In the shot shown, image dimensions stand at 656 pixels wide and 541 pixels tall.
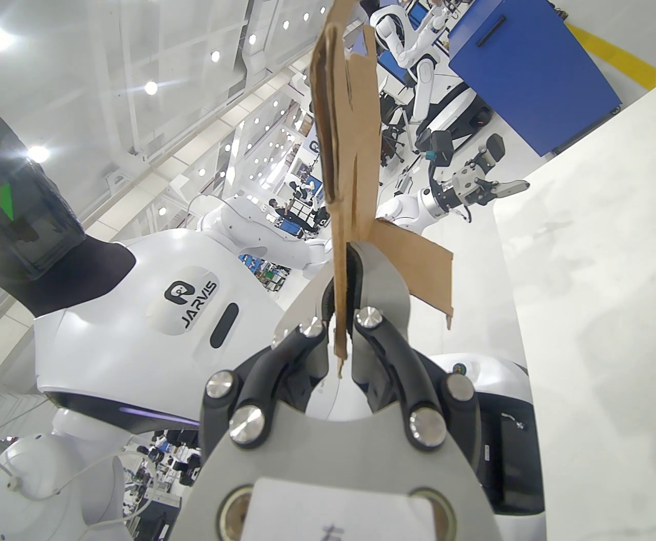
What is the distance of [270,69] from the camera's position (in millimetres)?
5888

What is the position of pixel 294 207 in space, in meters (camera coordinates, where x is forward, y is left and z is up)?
(5.591, 0.981, 1.134)

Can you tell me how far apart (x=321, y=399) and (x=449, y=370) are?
544 mm

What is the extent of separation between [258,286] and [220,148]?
251.63 inches

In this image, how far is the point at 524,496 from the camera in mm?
568

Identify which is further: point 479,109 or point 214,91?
point 214,91

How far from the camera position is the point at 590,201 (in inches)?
17.36

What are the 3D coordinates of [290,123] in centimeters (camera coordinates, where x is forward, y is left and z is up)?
(629.2, 124.6, 348.4)

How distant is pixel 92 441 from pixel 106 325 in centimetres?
14.0

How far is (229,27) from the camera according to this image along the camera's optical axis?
444.8 centimetres

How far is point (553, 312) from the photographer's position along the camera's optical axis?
409 millimetres

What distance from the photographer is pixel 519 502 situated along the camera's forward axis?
1.861 feet

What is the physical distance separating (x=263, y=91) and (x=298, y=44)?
154.5 cm

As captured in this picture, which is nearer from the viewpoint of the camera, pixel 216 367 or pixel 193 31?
pixel 216 367

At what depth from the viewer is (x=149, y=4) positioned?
120.89 inches

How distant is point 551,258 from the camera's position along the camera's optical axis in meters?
0.456
